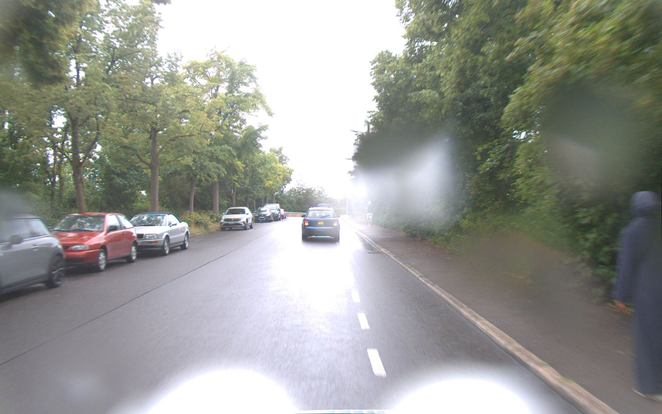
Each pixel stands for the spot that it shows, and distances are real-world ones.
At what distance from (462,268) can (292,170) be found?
6127cm

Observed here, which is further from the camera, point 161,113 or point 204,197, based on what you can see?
point 204,197

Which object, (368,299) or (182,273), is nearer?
(368,299)

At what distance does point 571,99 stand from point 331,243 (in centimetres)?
1746

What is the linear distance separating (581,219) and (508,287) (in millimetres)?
2188

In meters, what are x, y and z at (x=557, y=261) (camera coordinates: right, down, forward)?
(3.62, 0.90, 9.12)

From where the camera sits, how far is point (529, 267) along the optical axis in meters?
10.1

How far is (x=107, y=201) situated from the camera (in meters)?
32.5

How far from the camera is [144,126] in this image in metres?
22.2

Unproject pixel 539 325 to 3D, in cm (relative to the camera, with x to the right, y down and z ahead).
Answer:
(251, 144, 690)

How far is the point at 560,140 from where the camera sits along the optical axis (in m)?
8.28

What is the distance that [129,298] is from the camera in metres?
9.24

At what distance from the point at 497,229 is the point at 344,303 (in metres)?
5.71

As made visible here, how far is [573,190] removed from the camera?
8.25m

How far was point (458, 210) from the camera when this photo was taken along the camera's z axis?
1648cm

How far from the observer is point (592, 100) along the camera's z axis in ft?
21.0

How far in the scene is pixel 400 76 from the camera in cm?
1743

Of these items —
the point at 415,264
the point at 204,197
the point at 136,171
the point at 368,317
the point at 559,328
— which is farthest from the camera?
the point at 204,197

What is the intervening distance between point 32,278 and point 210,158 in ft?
98.7

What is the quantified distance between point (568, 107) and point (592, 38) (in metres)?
1.38

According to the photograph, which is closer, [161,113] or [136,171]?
[161,113]

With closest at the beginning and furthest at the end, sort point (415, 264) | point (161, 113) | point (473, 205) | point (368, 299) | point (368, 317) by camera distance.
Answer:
point (368, 317), point (368, 299), point (415, 264), point (473, 205), point (161, 113)

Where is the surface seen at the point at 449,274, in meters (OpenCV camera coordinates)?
(2.46, 1.47, 12.06)
